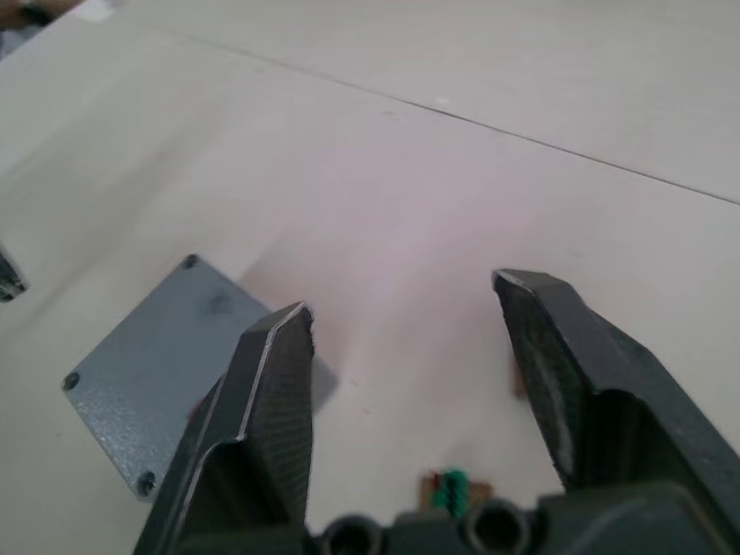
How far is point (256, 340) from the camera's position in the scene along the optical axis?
7.8 centimetres

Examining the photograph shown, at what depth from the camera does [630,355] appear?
0.065m

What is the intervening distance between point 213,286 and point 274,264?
0.060 m

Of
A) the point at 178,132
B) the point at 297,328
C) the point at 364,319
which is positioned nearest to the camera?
the point at 297,328

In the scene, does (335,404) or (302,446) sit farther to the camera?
(335,404)

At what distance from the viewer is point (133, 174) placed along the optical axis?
12.76 inches

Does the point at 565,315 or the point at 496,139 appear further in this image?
the point at 496,139

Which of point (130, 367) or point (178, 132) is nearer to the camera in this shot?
point (130, 367)

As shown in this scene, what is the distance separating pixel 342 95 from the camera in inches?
12.81

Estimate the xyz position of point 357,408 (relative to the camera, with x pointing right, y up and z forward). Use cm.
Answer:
(-0.6, -5.7, 19.0)

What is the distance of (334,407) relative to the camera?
0.633 feet

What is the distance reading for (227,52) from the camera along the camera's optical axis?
40.0cm

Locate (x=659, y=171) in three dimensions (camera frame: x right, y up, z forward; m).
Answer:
(0.152, 0.054, 0.237)

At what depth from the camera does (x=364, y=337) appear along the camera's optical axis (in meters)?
0.209

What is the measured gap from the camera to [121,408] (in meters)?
0.163

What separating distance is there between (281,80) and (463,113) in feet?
0.503

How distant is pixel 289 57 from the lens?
0.375 metres

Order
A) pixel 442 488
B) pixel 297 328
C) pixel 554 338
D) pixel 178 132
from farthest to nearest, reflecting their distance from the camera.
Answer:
pixel 178 132
pixel 442 488
pixel 297 328
pixel 554 338

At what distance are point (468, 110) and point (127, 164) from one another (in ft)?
0.815

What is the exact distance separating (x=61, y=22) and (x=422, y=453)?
2.142ft

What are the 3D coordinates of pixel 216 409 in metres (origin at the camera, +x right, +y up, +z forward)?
(-0.023, -0.020, 0.067)

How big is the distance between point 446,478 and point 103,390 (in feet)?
0.427

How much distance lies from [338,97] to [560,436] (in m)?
0.302
